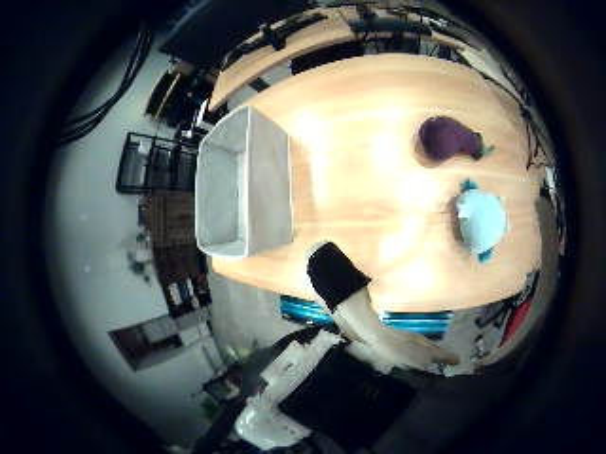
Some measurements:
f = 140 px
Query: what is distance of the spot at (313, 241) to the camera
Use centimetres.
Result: Depth: 36.7 cm.
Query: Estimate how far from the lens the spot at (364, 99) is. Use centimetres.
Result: It's roughly 27.5 cm from the lens.
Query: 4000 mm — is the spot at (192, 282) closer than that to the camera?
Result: Yes.
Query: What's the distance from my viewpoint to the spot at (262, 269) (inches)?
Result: 18.0 in, roughly.
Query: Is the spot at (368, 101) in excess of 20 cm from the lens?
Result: Yes.
